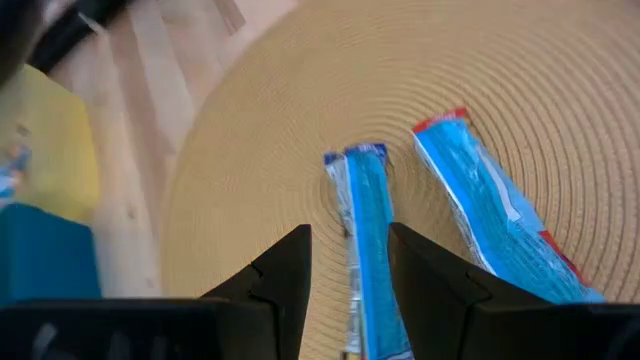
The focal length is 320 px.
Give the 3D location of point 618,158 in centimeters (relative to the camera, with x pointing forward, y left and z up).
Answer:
(16.5, -15.2, 1.3)

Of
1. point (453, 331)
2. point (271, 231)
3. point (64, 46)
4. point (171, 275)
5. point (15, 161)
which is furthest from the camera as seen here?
point (64, 46)

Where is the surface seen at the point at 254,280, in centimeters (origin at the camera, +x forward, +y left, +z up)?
(6.7, 1.4, -2.0)

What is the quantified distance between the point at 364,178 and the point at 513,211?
81mm

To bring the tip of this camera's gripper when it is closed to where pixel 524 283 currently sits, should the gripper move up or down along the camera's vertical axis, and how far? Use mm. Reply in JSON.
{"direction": "down", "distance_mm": 27}

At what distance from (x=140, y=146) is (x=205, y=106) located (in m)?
0.09

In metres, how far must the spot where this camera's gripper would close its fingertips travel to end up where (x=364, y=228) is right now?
0.07

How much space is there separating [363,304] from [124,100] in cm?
35.9

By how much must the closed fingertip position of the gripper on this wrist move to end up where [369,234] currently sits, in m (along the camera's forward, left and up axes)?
(0.071, -0.016, -0.009)

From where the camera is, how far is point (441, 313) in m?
0.07

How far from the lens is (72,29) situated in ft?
1.48

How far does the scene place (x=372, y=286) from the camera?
0.558 ft

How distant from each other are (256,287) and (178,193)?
0.828ft

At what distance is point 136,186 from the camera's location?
0.32 m

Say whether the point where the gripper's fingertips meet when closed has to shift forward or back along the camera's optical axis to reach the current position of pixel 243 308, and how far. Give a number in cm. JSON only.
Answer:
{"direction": "back", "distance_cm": 6.7}

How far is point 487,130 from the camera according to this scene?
0.642 feet

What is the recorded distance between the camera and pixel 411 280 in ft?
0.28

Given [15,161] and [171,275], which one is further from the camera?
[15,161]

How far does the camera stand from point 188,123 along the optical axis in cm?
31.1

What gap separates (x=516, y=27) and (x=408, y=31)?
70 mm

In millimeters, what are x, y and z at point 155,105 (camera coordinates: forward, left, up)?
(343, 178, 83)

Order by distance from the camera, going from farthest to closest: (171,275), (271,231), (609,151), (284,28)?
(284,28), (171,275), (271,231), (609,151)

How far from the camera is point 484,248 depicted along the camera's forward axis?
0.523 feet

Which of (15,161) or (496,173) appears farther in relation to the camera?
(15,161)

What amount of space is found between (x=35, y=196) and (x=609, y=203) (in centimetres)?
41.8

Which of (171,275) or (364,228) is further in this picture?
(171,275)

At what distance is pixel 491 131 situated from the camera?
19.3 cm
